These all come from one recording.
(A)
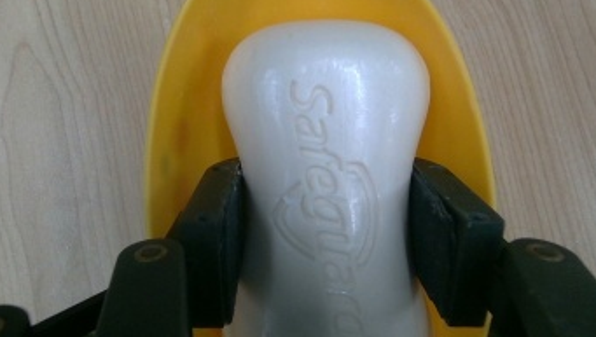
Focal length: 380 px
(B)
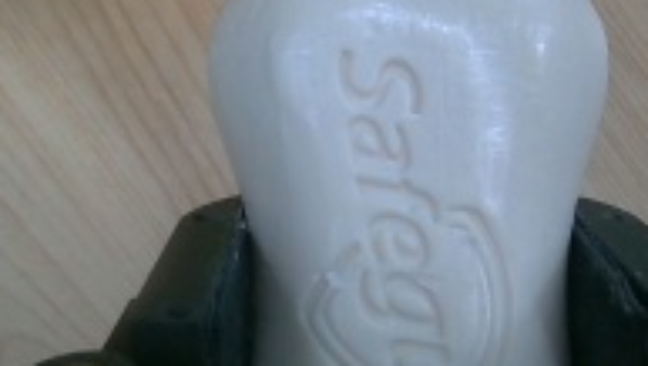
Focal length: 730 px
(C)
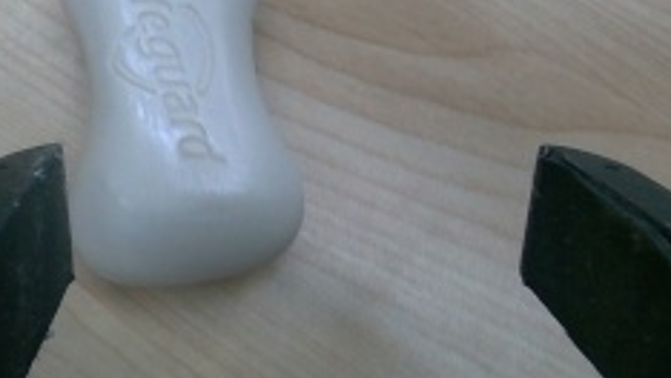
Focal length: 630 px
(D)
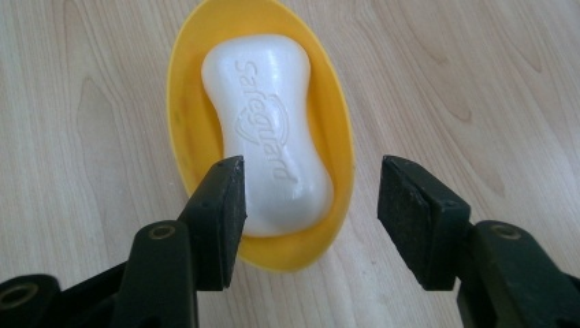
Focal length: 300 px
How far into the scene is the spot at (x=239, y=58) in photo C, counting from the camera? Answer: Approx. 13.9cm.
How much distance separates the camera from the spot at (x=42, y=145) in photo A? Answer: Approx. 13.5cm.
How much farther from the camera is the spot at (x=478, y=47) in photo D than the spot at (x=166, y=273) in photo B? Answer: 12.2cm.
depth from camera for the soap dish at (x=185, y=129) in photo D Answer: Approx. 15.3cm.
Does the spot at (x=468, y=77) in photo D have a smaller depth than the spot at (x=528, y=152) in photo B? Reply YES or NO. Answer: NO.
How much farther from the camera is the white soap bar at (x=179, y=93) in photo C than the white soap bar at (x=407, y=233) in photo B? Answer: 4.8cm.
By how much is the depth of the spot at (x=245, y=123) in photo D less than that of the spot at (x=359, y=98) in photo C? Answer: 3.4cm.
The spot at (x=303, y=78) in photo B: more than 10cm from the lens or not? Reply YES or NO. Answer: NO.
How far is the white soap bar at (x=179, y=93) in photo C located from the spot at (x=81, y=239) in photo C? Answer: Approx. 3.8cm.
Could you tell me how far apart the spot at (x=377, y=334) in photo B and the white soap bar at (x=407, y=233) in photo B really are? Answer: Approx. 1.2cm.
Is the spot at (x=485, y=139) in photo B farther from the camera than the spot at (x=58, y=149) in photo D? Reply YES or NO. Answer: NO.
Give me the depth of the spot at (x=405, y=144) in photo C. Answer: Approx. 16.7cm.
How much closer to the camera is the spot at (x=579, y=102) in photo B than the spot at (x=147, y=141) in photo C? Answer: 4.0cm.
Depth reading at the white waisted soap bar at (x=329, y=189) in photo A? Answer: Approx. 8.2cm.
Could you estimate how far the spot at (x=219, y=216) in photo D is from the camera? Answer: Approx. 7.0cm.
